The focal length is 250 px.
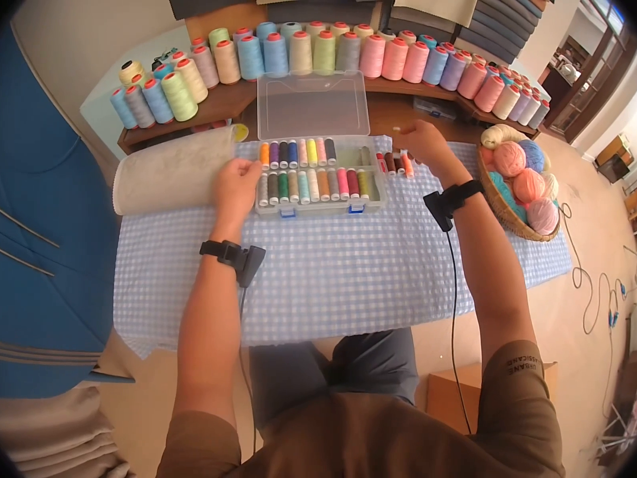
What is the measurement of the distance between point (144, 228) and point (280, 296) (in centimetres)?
33.0

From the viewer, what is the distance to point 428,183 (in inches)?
19.07

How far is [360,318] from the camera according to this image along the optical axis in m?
0.392

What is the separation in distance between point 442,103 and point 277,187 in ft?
2.036

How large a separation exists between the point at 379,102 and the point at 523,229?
472 millimetres

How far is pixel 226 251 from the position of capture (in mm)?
344

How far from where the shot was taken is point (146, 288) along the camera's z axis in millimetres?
389

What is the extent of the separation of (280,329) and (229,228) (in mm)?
182

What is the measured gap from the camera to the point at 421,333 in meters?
1.052

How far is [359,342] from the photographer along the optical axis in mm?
683

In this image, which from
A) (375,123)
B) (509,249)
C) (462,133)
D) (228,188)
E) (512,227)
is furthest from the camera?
(462,133)

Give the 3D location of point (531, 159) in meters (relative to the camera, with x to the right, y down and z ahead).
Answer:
(0.503, -0.187, 0.393)

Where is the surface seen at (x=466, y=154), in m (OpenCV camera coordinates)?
(0.389, -0.222, 0.534)

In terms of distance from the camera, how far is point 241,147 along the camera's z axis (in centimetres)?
50.0

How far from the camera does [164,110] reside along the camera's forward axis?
0.379 meters

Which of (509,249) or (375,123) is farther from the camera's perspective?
(375,123)

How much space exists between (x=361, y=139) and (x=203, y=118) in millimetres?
348

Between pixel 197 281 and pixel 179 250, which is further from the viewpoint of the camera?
pixel 179 250

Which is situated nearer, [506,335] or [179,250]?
[506,335]

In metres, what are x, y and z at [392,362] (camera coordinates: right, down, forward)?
(0.193, 0.318, 0.559)

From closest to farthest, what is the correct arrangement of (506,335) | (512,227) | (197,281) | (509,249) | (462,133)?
(506,335), (509,249), (197,281), (512,227), (462,133)

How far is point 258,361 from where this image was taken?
0.632 meters

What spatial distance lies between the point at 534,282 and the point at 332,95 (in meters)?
0.651
